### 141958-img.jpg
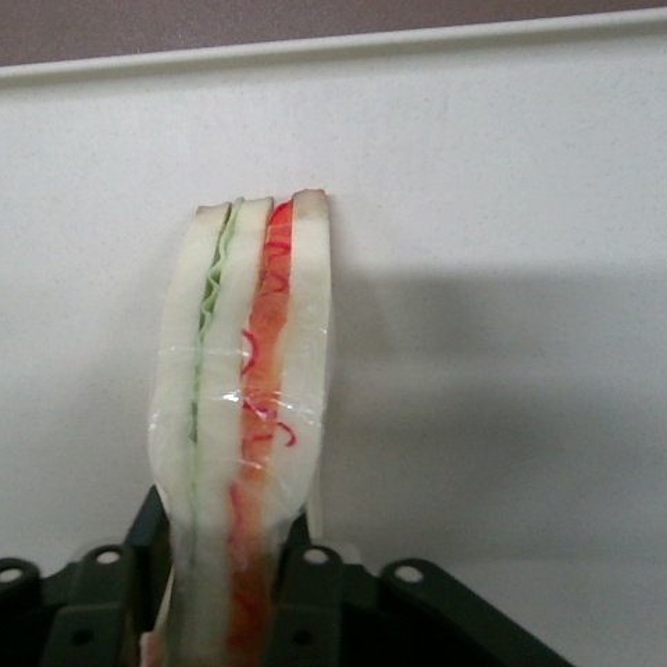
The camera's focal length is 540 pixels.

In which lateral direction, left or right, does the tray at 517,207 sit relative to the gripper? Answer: Right
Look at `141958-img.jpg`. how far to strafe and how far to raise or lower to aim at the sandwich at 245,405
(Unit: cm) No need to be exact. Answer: Right: 1 cm and up: 4 cm
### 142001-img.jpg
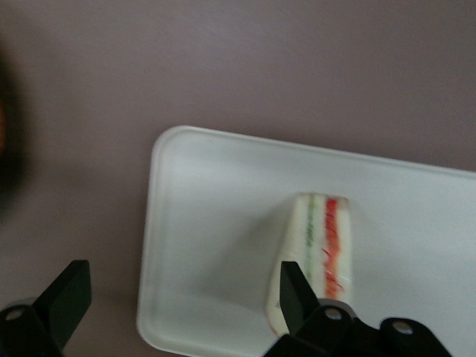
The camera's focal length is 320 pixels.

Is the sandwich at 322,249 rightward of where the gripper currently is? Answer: Yes
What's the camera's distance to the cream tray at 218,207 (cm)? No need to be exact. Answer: 33 cm
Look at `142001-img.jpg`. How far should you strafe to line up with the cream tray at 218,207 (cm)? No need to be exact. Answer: Right: 2 cm
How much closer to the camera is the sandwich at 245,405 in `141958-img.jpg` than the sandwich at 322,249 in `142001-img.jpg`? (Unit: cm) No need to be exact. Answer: 15 cm
